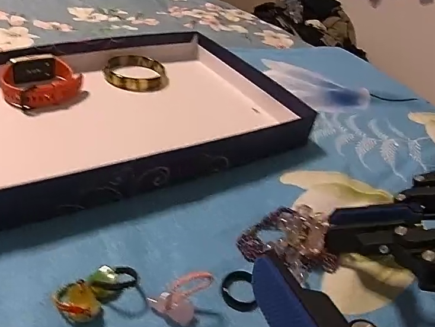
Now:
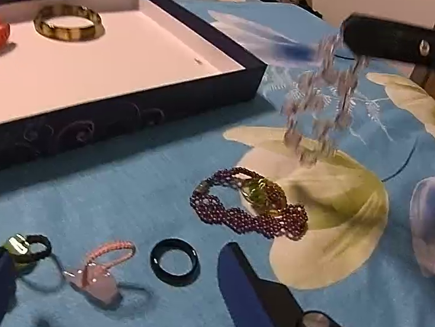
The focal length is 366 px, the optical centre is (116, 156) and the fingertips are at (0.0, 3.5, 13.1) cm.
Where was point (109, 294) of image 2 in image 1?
[187, 318]
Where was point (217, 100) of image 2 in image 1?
[275, 147]
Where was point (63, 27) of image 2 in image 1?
[131, 77]
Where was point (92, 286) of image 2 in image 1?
[173, 311]
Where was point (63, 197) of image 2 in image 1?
[143, 235]
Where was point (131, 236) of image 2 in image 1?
[205, 269]
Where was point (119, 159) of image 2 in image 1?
[191, 201]
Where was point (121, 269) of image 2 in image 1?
[196, 296]
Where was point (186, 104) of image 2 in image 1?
[249, 151]
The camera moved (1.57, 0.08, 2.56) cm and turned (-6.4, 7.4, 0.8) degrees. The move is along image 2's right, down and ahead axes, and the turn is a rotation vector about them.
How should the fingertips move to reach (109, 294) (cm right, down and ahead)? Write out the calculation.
Match in image 1: (187, 318)
Lens distortion: too large to triangulate
Estimated depth ≈ 13.8 cm
Right of the camera ≈ -0.3 cm
Down from the camera ≈ 5.4 cm
From the fingertips = (right, down, depth) − fingertips = (-0.3, 5.4, 13.8) − (0.0, 3.5, 13.1) = (-0.3, 1.9, 0.7) cm
If I closed now, would that point be between the fingertips? no
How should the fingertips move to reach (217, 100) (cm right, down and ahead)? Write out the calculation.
Match in image 1: (275, 147)
Lens distortion: too large to triangulate
Estimated depth ≈ 24.6 cm
Right of the camera ≈ 7.0 cm
Down from the camera ≈ -3.9 cm
From the fingertips = (right, down, depth) − fingertips = (7.0, -3.9, 24.6) − (0.0, 3.5, 13.1) = (7.0, -7.4, 11.5) cm
If I closed now, would that point be between the fingertips? no
